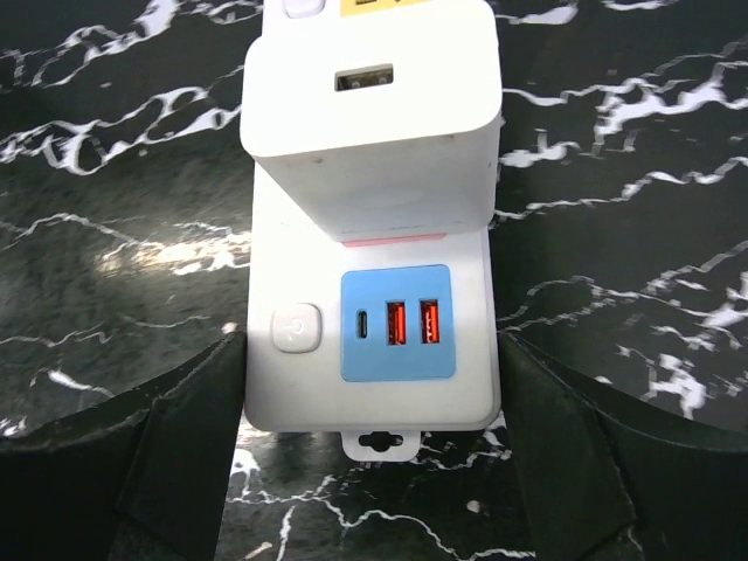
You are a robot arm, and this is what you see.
1. how far is the white plug adapter at 368,105 away from the gripper tips
Roughly 3.1 inches.
